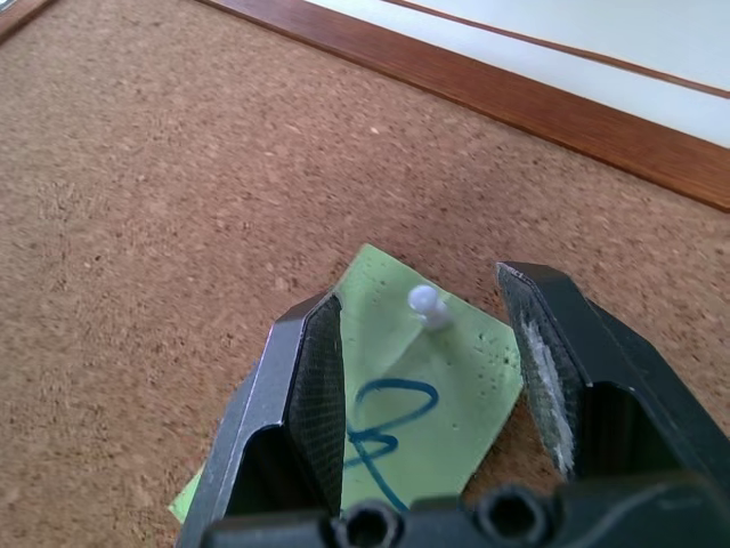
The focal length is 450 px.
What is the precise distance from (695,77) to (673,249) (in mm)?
75

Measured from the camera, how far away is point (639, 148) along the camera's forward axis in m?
0.128

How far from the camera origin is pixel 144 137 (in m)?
0.163

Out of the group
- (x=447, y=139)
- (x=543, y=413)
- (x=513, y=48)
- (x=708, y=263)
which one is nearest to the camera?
(x=543, y=413)

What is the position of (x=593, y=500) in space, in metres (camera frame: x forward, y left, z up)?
(0.051, -0.027, -0.026)

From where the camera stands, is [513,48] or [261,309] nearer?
[261,309]

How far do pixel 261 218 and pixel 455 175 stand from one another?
6.0 cm

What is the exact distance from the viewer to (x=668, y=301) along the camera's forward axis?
11.0 cm

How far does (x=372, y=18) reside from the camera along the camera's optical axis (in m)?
0.178

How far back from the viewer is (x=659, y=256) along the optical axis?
0.115 metres

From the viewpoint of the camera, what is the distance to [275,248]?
0.437 feet

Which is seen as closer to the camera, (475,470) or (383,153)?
(475,470)

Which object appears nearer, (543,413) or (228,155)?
(543,413)

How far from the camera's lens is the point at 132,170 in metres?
0.156

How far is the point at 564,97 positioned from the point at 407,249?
7.2cm

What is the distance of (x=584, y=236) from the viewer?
120 millimetres

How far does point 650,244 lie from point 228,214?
4.74 inches

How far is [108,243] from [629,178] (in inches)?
6.26

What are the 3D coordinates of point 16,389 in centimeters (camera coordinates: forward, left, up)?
(12.7, 9.8, -3.3)

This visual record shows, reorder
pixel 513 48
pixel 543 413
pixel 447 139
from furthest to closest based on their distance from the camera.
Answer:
pixel 513 48 → pixel 447 139 → pixel 543 413

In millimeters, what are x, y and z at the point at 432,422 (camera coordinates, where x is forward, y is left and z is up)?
(104, -17, -35)

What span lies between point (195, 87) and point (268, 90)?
0.100 feet

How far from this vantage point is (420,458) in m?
0.101
